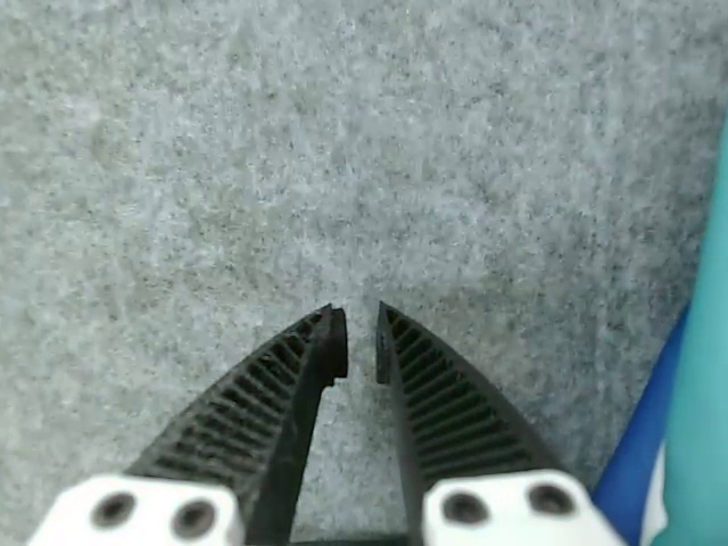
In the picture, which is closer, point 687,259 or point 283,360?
point 283,360

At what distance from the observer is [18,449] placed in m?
0.14

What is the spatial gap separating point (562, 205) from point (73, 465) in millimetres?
150

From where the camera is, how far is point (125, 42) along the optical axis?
0.15 m

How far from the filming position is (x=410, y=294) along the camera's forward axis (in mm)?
139

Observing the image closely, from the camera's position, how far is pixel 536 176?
139 mm

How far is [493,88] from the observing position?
0.463 feet

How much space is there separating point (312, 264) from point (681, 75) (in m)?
0.11

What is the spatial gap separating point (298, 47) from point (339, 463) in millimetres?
114

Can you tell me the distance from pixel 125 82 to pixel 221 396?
3.99 inches

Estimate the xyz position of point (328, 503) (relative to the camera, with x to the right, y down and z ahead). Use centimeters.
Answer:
(-0.8, 6.3, 13.7)

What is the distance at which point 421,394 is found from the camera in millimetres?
100

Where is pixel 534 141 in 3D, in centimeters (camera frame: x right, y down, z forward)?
(4.8, -3.3, 14.0)

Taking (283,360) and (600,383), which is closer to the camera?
(283,360)

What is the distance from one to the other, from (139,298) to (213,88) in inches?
2.46

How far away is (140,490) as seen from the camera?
74 mm

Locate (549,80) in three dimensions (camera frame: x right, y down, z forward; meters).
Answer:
(0.052, -0.050, 0.141)

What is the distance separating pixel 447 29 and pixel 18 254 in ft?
0.45

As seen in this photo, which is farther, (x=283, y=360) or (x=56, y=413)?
(x=56, y=413)

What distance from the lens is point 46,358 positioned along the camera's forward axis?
0.474 ft

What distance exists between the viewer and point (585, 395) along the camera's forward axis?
0.14m
